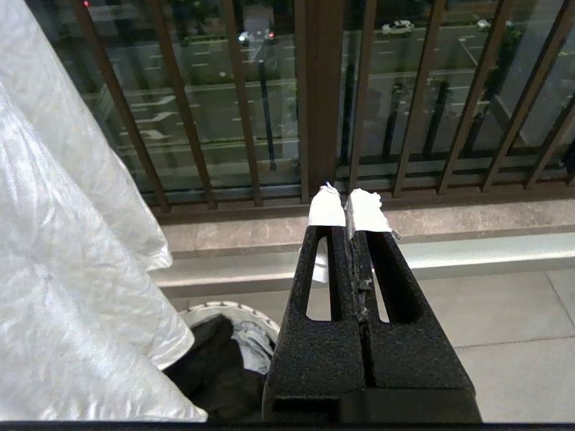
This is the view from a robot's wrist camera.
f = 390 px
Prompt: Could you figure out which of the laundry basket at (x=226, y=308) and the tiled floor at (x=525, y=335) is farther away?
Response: The tiled floor.

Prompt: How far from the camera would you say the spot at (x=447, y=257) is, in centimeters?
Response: 120.8 cm.

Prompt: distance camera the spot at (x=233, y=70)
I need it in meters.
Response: 0.910 m.

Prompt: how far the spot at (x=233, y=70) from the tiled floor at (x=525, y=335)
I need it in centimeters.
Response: 113.0 cm.

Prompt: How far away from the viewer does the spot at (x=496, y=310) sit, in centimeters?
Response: 118.7 cm.

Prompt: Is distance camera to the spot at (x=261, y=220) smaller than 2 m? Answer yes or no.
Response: Yes.

